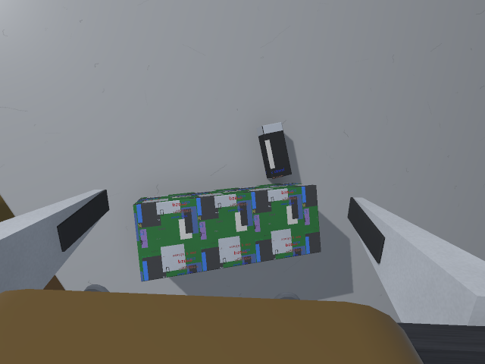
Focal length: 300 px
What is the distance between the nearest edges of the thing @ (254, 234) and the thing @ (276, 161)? 0.3 inches.
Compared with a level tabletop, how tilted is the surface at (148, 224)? 0°.
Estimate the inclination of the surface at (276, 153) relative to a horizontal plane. 0°.
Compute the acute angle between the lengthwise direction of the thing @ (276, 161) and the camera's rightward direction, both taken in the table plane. 78°.
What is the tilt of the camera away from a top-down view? 14°.
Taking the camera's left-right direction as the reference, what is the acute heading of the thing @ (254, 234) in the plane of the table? 5°.
